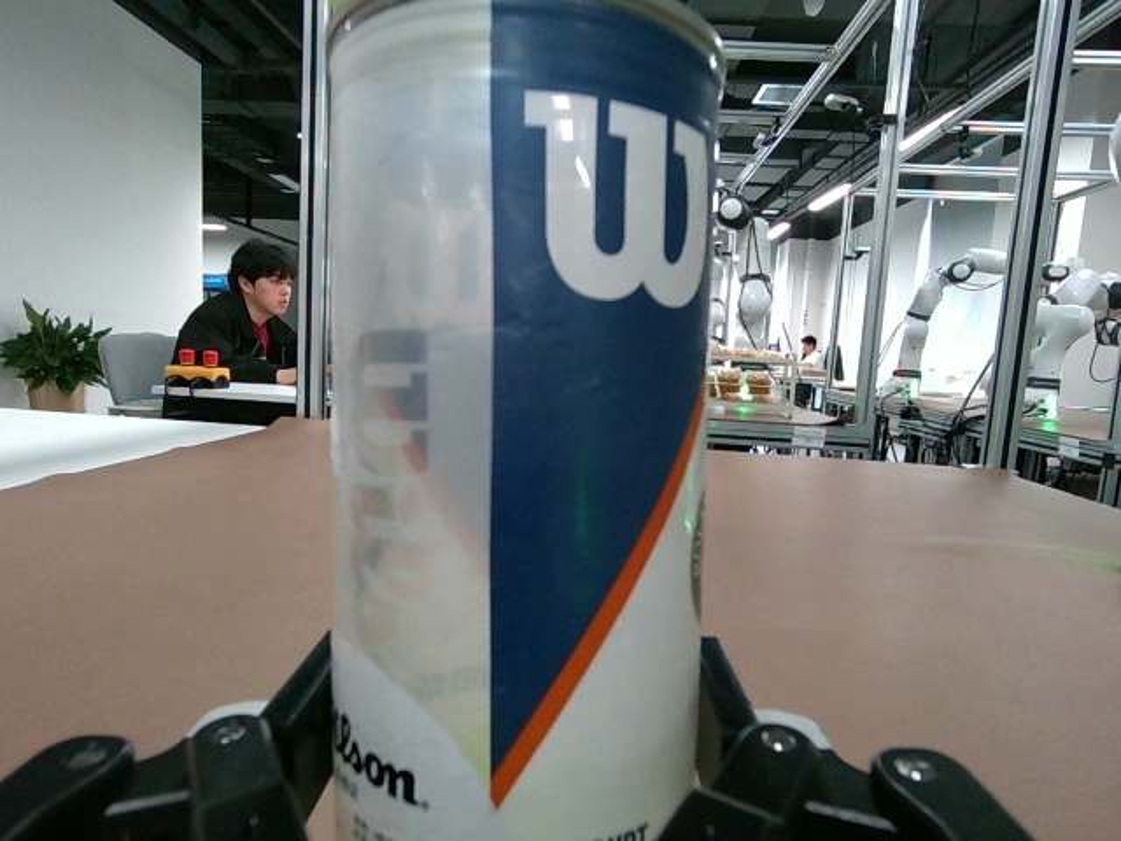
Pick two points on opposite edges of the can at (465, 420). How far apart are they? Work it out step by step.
True size ≈ 6.1 cm
Edge pixels: (333, 420), (705, 420)
Apparent size = 705 − 333 = 372 px
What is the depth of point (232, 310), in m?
2.397
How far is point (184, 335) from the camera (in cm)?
224.0
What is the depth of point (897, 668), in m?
0.363
